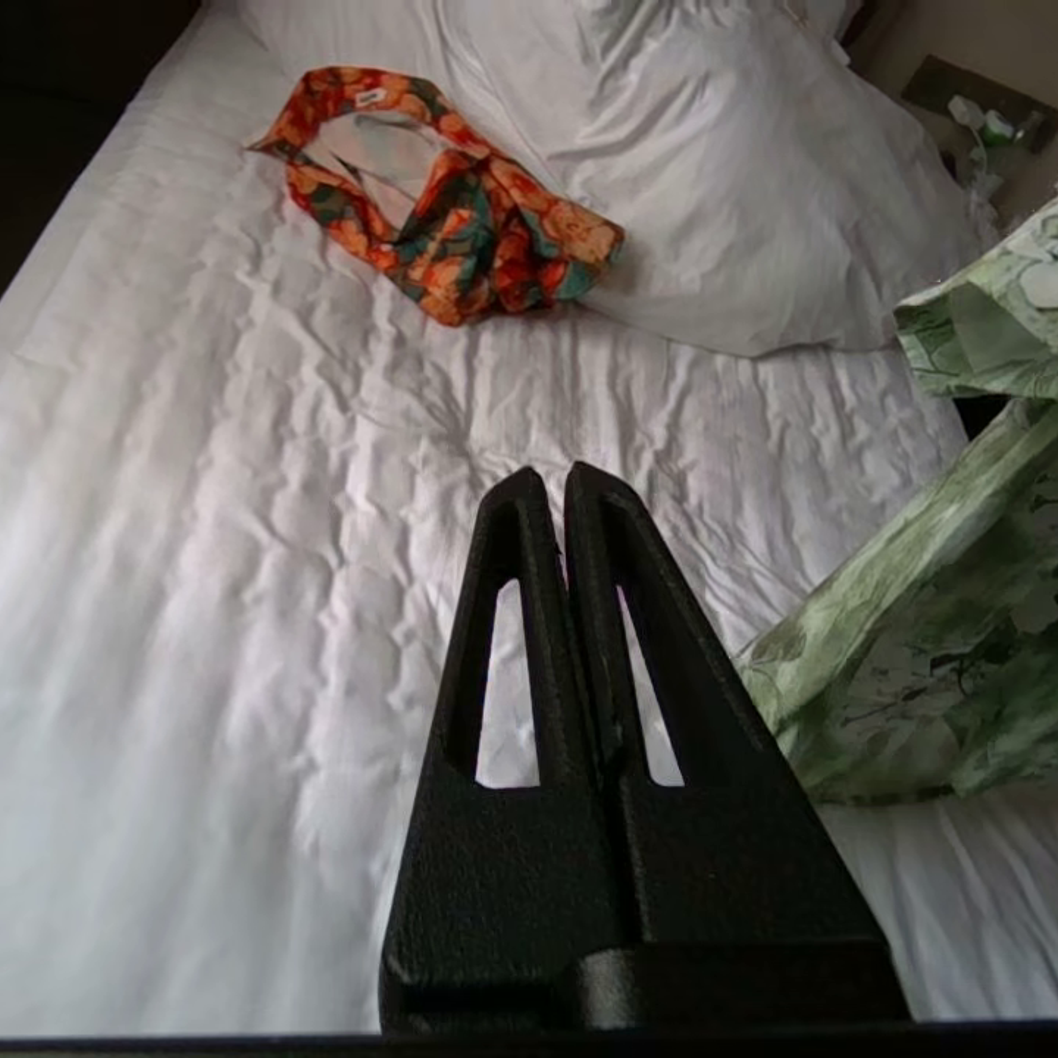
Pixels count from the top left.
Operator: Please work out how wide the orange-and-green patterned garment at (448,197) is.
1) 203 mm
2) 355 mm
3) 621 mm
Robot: 1) 203 mm
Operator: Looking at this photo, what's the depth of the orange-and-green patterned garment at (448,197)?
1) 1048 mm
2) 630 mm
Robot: 1) 1048 mm
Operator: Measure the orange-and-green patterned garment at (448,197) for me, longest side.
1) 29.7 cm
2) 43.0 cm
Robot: 2) 43.0 cm
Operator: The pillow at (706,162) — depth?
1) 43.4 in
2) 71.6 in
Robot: 1) 43.4 in
